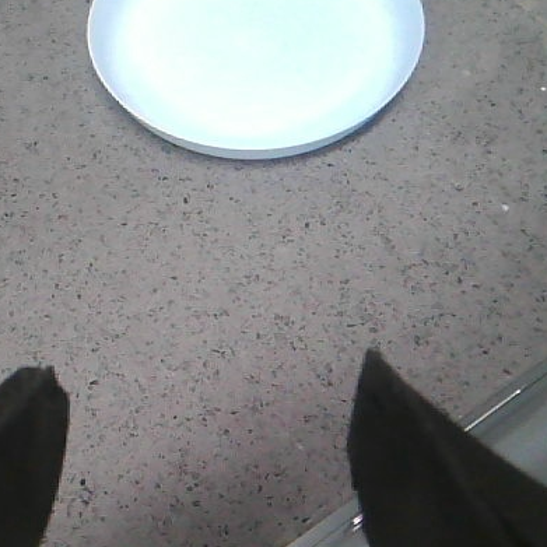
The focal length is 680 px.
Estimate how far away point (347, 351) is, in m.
0.301
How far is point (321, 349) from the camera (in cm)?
30.2
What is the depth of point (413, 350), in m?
0.300
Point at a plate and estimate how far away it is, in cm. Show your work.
Pixel: (242, 58)
Opposite edges: (91, 58), (417, 58)
Size in the image = 417 - 91 = 326 px
Real size ≈ 17.3 cm
Distance from the camera = focal length · real size / size in the image = 680 · 17.3 / 326 = 36.1 cm
